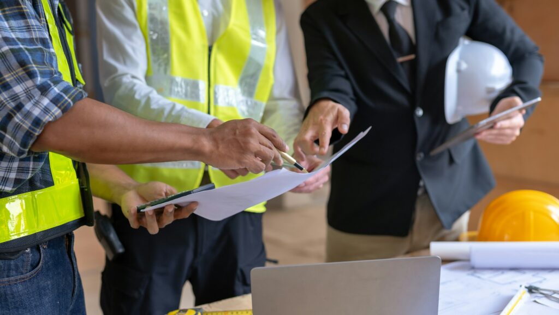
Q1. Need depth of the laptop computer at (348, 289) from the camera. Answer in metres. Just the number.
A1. 1.34

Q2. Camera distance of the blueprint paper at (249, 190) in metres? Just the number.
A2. 1.42

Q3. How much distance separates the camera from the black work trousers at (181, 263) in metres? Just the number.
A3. 1.76

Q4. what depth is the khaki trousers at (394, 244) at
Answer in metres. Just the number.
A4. 2.05

